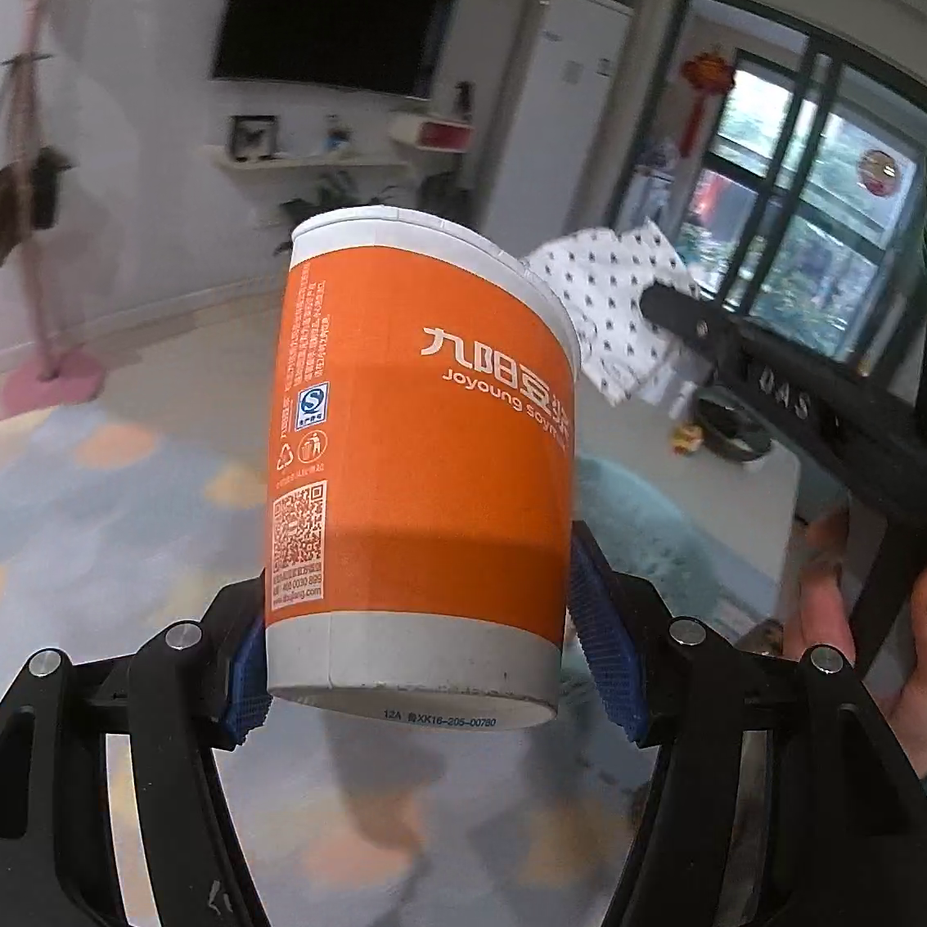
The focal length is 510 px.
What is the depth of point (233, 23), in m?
1.176
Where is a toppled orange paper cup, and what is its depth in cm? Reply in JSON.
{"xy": [427, 366], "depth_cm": 9.0}
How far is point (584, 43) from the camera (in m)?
1.983
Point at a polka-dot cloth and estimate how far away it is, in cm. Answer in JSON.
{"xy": [600, 273], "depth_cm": 21.2}
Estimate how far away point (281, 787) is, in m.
0.162
